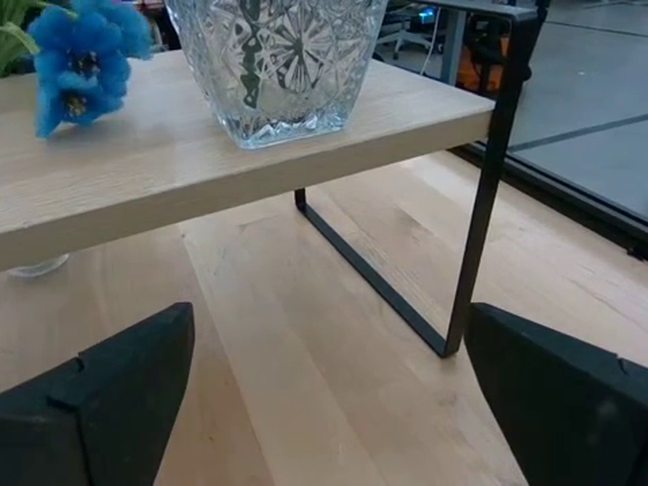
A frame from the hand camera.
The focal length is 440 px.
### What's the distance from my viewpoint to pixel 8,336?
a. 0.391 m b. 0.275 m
b

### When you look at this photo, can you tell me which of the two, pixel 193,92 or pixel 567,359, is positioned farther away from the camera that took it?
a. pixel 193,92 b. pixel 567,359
a

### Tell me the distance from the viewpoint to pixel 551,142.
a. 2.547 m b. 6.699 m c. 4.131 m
a

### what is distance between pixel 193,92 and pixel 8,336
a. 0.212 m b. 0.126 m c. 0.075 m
a

